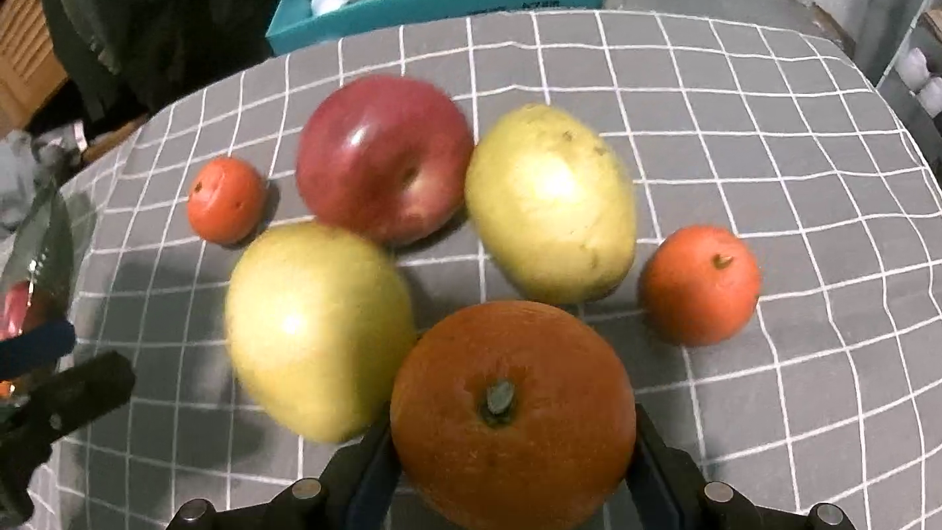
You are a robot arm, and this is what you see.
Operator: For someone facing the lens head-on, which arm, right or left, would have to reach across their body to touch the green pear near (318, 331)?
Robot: Left.
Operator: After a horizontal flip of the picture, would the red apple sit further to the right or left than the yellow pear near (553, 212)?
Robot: Right.
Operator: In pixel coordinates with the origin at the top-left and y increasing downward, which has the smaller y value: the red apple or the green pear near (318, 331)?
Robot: The red apple.
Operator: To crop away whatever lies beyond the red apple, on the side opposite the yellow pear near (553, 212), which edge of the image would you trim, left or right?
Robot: Left.
